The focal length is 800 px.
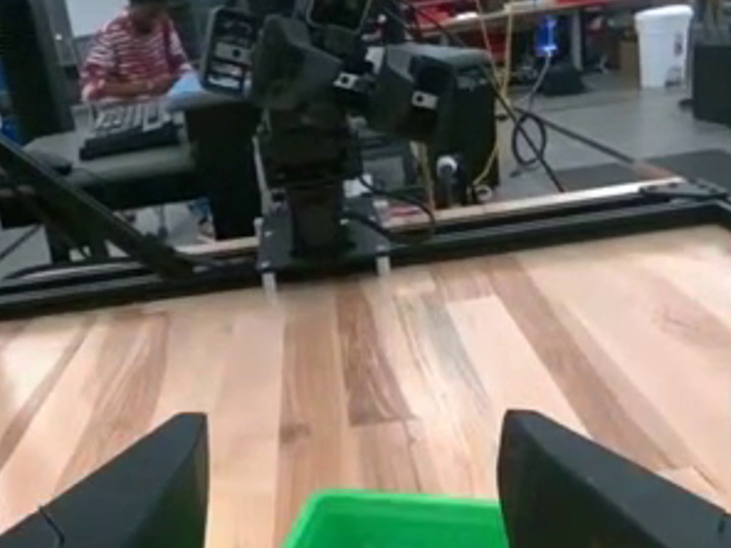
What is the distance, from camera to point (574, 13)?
429.1 centimetres

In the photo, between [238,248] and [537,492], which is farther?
[238,248]

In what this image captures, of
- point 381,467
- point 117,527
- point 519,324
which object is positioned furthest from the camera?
point 519,324

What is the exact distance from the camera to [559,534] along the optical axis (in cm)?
8.8

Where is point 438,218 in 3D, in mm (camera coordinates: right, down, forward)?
(69, -53, 803)

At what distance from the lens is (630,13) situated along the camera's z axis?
4.317 metres

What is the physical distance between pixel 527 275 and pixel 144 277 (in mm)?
359

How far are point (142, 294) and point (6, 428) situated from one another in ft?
0.798

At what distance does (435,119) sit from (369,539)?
390mm

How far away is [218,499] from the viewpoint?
16.81 inches

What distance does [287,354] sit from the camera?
0.600 m

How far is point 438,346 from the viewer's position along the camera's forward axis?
1.920 feet

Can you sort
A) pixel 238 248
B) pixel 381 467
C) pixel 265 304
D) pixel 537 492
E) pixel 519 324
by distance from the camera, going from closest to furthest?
pixel 537 492
pixel 381 467
pixel 519 324
pixel 265 304
pixel 238 248

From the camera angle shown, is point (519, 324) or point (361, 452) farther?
point (519, 324)

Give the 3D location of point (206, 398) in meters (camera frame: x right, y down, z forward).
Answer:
(-0.111, 0.087, 0.542)

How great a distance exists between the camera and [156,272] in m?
0.753

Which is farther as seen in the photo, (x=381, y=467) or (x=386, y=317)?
(x=386, y=317)

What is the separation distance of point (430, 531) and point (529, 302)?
36.6cm

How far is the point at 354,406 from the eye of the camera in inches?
20.18

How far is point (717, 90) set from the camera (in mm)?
4004

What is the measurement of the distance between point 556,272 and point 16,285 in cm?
51.4

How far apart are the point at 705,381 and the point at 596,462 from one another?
0.444 m

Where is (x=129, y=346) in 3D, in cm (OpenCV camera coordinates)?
(-19.9, 6.1, 65.3)
